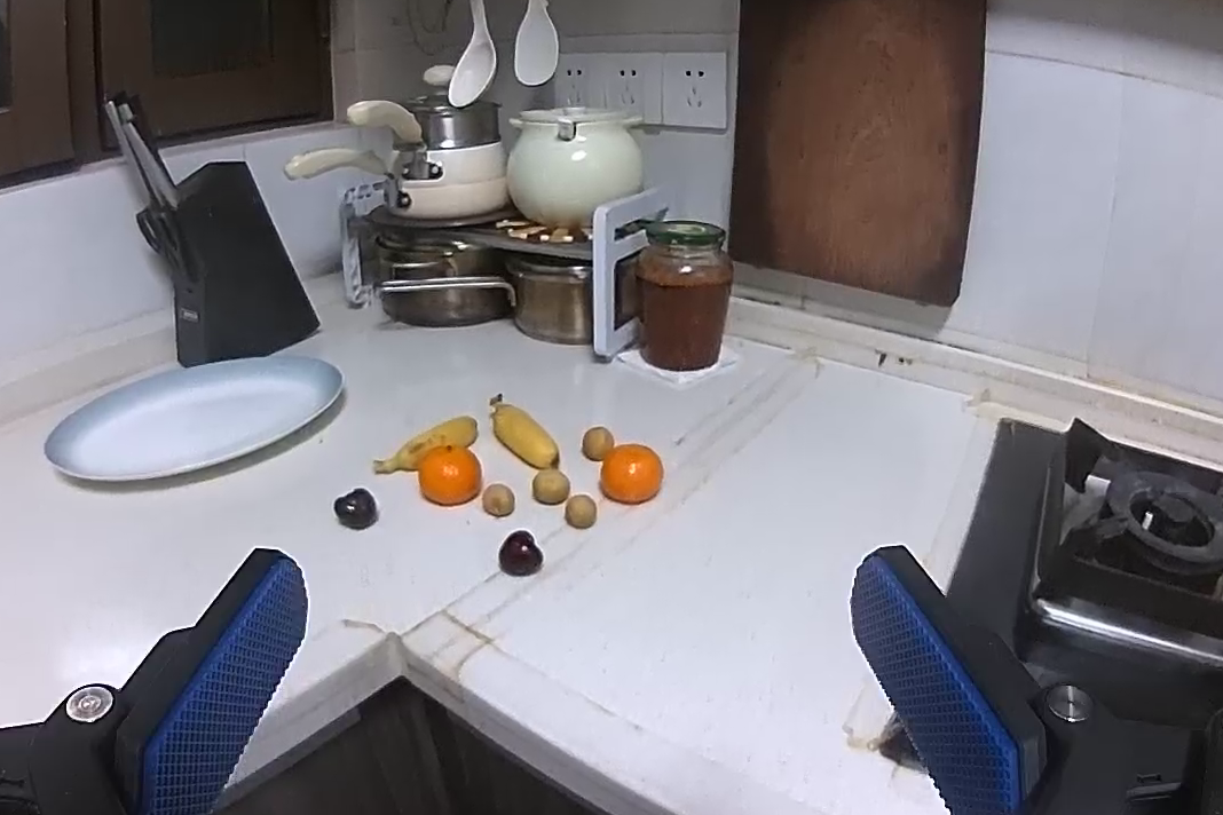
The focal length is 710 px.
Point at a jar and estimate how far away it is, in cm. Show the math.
Location: (684, 297)
Edge pixels: (676, 220), (689, 371)
Size in the image = √((689 − 676)² + (371 − 220)²) = 152 px
Physical size ≈ 15.8 cm
Distance = focal length × physical size ÷ size in the image = 710 × 15.8 ÷ 152 = 73.8 cm
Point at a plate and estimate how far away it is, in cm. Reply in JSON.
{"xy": [108, 451], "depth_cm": 55.9}
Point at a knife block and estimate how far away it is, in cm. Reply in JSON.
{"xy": [242, 273], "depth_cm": 73.2}
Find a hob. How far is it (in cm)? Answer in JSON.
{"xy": [1151, 559], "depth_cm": 34.1}
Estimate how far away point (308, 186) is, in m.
0.895
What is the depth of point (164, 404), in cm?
65.0
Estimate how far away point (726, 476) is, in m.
0.551
